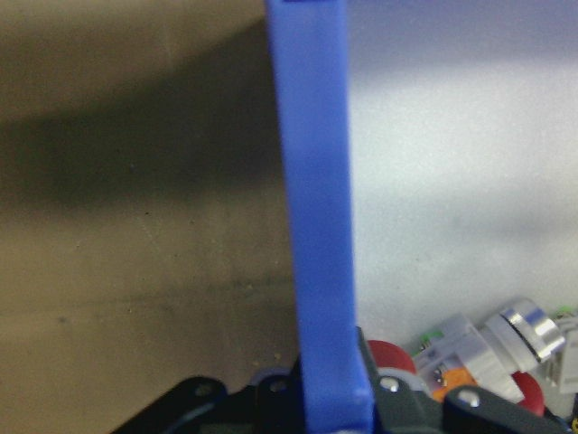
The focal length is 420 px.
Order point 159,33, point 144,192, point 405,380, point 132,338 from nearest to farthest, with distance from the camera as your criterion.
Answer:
point 405,380
point 159,33
point 144,192
point 132,338

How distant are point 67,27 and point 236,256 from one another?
13.4 cm

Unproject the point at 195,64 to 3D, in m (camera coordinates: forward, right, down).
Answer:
(0.197, -0.046, -0.072)

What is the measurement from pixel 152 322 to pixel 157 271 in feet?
0.103

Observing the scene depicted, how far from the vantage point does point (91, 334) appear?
23.4 cm

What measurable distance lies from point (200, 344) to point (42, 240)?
101 millimetres

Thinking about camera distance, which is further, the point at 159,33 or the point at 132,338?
the point at 132,338

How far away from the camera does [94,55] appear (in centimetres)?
19.2

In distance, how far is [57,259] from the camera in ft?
0.719

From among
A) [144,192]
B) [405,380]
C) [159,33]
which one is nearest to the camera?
[405,380]

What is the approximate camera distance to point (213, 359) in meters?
0.247

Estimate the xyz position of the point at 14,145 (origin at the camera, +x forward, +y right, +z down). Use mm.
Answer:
(200, -133, -35)

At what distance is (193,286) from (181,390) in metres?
0.125

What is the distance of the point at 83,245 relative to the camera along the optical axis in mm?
219

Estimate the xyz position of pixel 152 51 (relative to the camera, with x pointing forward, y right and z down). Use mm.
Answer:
(194, -65, -77)

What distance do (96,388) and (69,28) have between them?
19.4 cm

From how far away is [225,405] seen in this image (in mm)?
104

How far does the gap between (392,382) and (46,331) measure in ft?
0.662

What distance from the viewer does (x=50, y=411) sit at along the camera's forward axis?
0.805 ft

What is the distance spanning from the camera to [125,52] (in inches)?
7.59

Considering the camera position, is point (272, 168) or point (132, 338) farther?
point (132, 338)

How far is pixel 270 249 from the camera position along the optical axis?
8.98 inches
